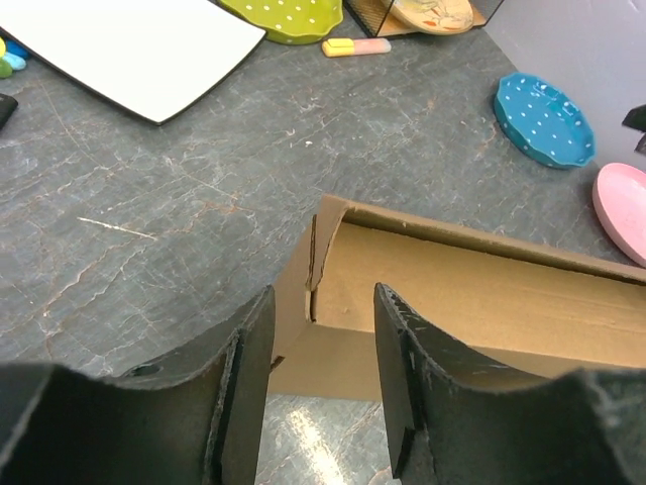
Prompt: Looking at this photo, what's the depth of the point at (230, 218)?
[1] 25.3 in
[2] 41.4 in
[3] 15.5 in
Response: [3]

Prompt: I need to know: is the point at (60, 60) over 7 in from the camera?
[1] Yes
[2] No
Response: [1]

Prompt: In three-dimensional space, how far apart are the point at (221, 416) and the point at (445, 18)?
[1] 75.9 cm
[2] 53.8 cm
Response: [1]

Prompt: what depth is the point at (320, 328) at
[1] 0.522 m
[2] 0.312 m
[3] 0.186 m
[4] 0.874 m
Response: [3]

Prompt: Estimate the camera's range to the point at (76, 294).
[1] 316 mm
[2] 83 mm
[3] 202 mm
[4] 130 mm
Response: [1]

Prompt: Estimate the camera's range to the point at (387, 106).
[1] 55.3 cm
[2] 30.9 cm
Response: [1]

